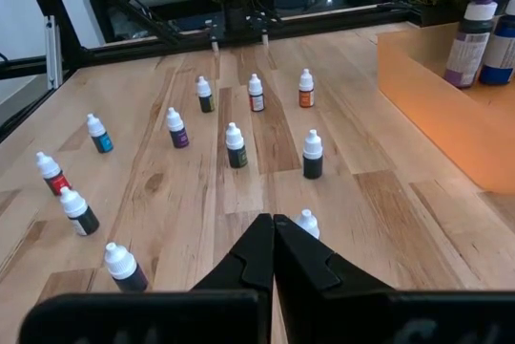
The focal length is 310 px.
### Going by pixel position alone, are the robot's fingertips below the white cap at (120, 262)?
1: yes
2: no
2

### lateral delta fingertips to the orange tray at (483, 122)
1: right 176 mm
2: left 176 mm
1

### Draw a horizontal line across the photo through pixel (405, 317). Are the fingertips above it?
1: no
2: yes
2

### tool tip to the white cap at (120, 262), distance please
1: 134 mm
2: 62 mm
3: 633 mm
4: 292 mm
1

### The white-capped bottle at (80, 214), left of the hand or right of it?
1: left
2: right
1

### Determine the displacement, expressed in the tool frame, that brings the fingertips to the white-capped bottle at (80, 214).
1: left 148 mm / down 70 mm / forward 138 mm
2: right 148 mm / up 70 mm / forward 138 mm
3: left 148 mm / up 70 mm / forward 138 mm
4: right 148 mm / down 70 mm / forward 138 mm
1

